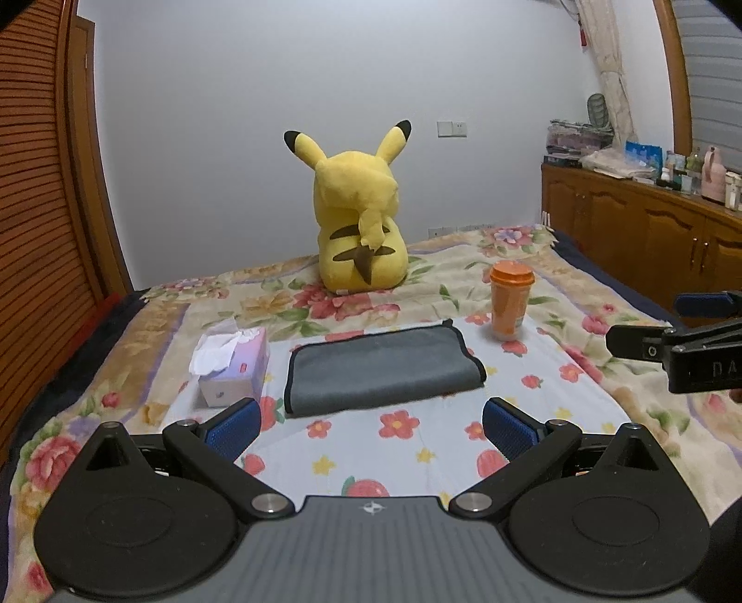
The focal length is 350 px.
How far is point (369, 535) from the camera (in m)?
0.051
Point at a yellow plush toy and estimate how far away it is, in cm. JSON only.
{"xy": [356, 200], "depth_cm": 76.6}
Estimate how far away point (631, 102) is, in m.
1.185
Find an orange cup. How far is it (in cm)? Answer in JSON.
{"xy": [511, 279], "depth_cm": 54.8}
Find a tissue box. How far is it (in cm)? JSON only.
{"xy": [222, 388], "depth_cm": 48.4}
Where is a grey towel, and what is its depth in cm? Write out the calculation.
Pixel: (395, 367)
Edge pixels: (286, 386), (469, 353)
Size in the image = sqrt((469 - 286)^2 + (386 - 353)^2) = 186 px
Physical size ≈ 30.3 cm
Depth = focal length * physical size / size in the image = 350 * 30.3 / 186 = 57.0 cm
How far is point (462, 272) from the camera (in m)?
0.949
